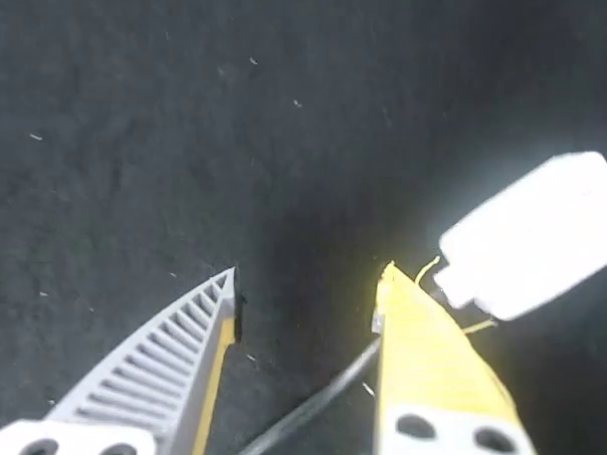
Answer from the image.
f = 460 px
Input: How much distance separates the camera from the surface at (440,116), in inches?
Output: 6.1 in
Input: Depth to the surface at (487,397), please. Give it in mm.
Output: 81 mm
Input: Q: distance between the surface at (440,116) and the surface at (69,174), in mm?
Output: 122 mm
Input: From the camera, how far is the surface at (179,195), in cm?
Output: 14.6 cm
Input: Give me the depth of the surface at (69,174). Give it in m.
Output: 0.144 m
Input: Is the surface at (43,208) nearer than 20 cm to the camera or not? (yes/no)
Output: yes
